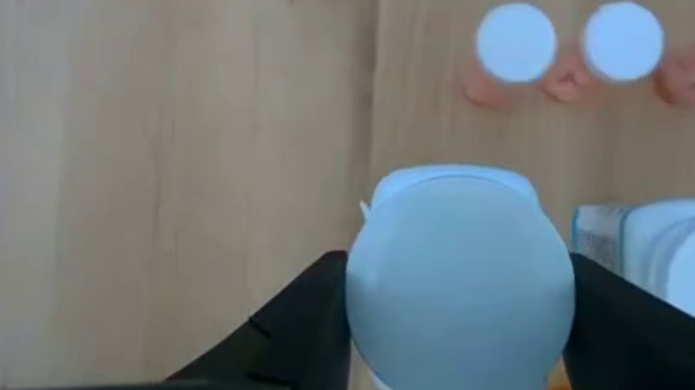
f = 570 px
**Question:** To pick up the white cap at pixel x=516, y=35, how wide is it across? Tell me briefly.
**Answer:** Width-wise, the white cap at pixel x=516, y=35 comes in at 2.7cm.

**Question:** Please report the distance between the lens and the white cap at pixel x=516, y=35. Tell me briefly.
**Answer:** The estimated depth of the white cap at pixel x=516, y=35 from the camera is 18.5cm.

